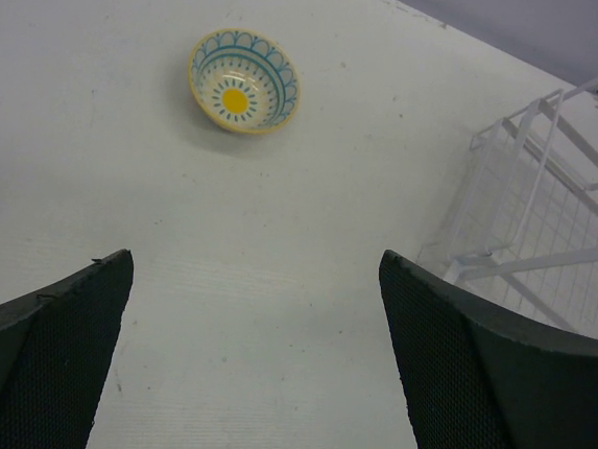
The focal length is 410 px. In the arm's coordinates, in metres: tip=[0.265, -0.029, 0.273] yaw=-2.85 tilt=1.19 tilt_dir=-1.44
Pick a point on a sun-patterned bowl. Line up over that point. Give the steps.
Sun-patterned bowl: pixel (242, 79)
Spot straight below the gripper: (154, 317)
Offset right in the picture ≈ 0.070 m
Offset up in the picture ≈ 0.264 m
Picture right, in the arm's axes = (cos(yaw), sin(yaw)) = (cos(-2.85), sin(-2.85)) = (-0.958, -0.287)
Picture up, in the arm's axes = (-sin(yaw), cos(yaw)) = (0.287, -0.958)
Move = offset right × picture right + offset up × picture up = 0.070 × (-0.958, -0.287) + 0.264 × (0.287, -0.958) = (0.009, -0.273) m
Target = tip + move = (0.265, -0.029) + (0.009, -0.273) = (0.274, -0.302) m
Distance to move = √(0.009² + (-0.273)²) = 0.273 m
Already lined up (within 0.02 m)? 0.273 ≥ 0.02, so no
